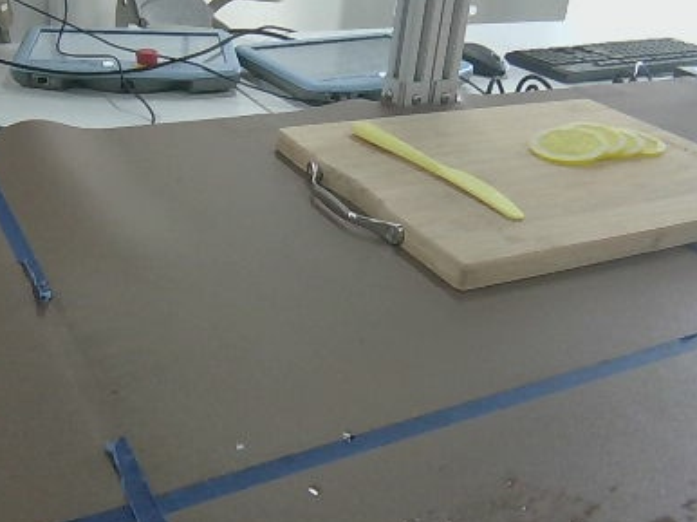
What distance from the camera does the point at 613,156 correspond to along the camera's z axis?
0.65 meters

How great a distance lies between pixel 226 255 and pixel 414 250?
4.41 inches

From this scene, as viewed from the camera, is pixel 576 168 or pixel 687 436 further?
pixel 576 168

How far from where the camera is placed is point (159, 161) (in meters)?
0.60

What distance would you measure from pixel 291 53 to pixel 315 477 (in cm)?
96.7

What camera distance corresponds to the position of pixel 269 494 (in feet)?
1.05

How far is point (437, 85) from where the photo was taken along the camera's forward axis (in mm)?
762

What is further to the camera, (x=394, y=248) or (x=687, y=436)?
(x=394, y=248)

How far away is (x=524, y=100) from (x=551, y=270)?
0.37 m

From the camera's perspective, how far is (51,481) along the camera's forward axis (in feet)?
1.02

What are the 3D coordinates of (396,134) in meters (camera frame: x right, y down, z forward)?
(0.037, -0.099, 0.656)

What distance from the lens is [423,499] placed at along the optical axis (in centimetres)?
32.8

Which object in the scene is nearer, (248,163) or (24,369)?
(24,369)

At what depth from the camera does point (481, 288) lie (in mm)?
484

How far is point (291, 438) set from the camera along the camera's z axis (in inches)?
13.82

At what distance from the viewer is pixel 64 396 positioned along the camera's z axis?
14.06 inches

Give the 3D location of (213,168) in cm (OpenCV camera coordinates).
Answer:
(-9.7, -6.7, 60.2)

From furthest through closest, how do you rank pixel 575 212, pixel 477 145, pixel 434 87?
pixel 434 87, pixel 477 145, pixel 575 212

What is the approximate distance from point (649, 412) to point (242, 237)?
0.25 m

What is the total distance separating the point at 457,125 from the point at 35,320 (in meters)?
0.40

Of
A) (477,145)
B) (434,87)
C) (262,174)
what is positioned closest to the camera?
(262,174)

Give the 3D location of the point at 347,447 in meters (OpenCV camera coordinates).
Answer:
(-0.001, 0.077, 0.351)

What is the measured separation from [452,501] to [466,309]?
14.9 cm
